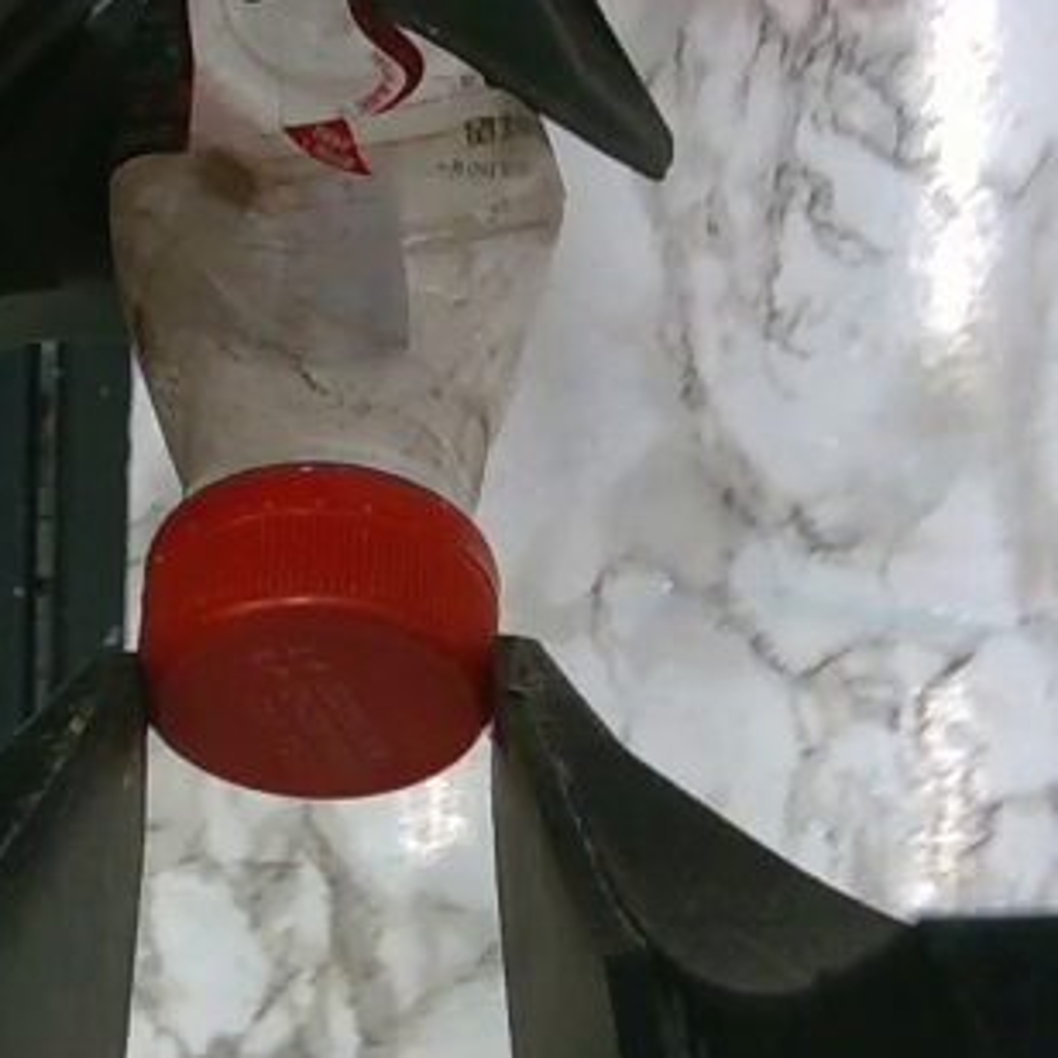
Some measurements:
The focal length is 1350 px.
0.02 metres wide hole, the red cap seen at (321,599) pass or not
Nope

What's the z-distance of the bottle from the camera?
0.184 metres

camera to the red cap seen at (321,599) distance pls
0.130 metres

